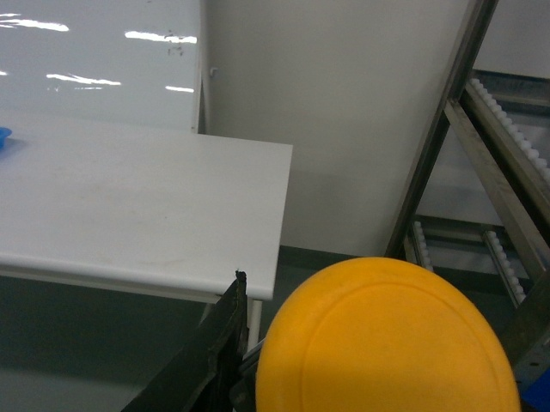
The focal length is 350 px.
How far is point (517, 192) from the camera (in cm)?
67.2
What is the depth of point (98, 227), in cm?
54.1
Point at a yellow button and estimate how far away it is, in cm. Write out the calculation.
Location: (375, 335)
Edge pixels: (267, 335), (494, 335)
Size in pixels = 494 - 267 = 227 px
Physical size ≈ 4.5 cm
Depth = focal length * physical size / size in pixels = 350 * 4.5 / 227 = 6.9 cm
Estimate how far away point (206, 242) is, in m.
0.538
